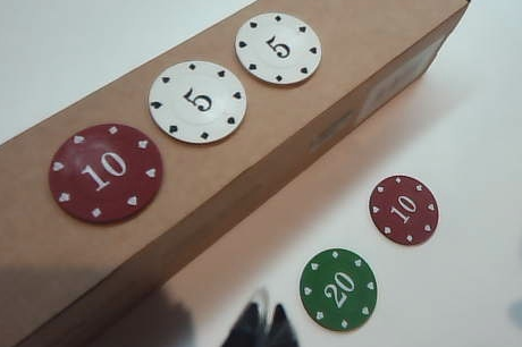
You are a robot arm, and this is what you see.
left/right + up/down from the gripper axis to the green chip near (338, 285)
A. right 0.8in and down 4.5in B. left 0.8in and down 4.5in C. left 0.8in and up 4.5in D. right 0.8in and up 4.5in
A
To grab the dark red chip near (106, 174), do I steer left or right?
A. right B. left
B
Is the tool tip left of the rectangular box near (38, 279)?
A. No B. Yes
A
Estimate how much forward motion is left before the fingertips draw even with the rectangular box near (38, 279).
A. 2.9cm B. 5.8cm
B
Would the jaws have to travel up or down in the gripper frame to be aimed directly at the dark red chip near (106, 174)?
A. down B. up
A
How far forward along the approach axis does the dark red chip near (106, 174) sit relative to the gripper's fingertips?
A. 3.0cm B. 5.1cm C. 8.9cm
C
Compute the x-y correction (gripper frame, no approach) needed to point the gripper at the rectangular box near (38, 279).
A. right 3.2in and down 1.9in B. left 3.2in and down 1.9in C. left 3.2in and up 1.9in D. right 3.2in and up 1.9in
B
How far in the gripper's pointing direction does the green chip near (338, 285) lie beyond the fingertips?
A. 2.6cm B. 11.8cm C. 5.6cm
B
